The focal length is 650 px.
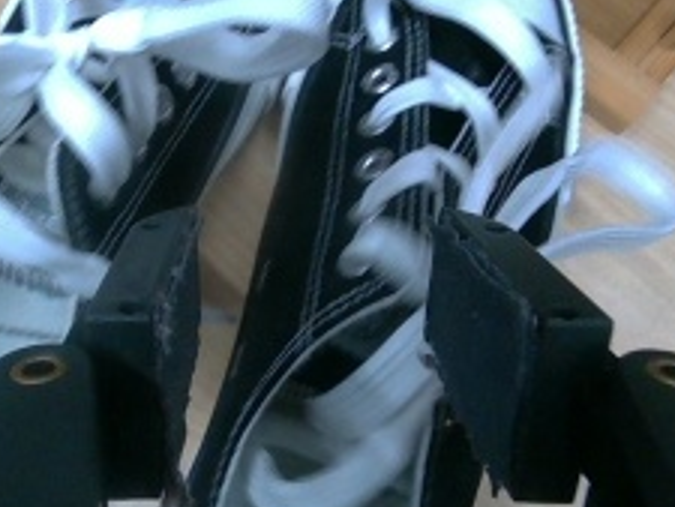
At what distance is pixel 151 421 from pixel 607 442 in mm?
51

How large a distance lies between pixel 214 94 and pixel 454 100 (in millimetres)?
64

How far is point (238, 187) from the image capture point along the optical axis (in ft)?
0.71

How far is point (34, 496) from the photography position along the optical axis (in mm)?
52

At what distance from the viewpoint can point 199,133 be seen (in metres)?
0.17

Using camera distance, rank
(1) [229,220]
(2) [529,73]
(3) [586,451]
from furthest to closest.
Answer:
(1) [229,220] → (2) [529,73] → (3) [586,451]

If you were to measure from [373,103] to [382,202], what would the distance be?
0.03 meters

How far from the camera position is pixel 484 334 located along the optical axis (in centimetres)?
8.7

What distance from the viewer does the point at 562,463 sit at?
3.19 inches

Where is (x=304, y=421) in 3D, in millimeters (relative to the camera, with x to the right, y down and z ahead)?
(-8, 37, 144)

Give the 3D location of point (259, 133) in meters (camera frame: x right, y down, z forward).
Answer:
(-0.027, -0.042, 0.223)

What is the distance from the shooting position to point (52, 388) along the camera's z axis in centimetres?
6.5

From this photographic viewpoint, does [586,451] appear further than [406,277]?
No

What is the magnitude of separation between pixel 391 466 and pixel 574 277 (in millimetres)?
114

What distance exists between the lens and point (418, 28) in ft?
0.60

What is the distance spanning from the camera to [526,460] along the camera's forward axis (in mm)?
80

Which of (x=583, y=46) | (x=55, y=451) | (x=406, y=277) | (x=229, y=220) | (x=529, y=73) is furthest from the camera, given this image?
(x=583, y=46)

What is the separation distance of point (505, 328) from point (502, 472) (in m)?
0.02

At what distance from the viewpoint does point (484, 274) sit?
0.287 ft

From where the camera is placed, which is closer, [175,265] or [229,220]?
[175,265]

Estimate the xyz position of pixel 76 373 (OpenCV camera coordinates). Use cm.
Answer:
(-2.8, 1.3, 6.8)

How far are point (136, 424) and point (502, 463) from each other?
0.145 ft

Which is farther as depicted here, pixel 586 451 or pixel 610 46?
pixel 610 46
